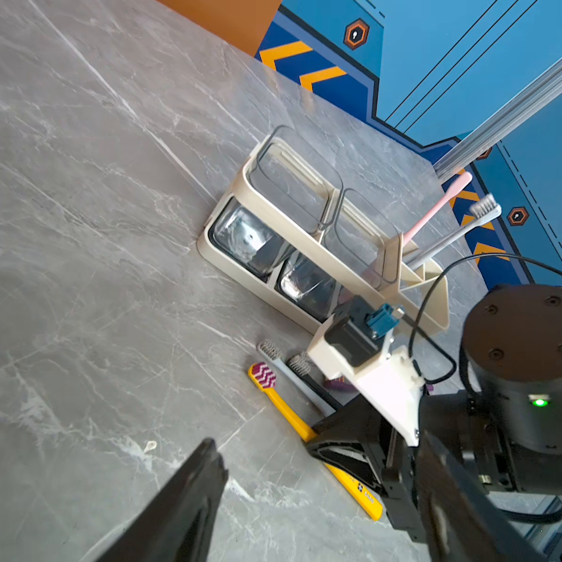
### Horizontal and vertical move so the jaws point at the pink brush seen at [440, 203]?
right: 11.3 cm, up: 1.1 cm

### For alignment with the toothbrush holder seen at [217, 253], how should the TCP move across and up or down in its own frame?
left: 9.6 cm, down: 2.5 cm

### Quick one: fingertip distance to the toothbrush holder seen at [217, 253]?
22.8 cm

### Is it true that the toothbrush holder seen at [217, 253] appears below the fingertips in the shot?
no

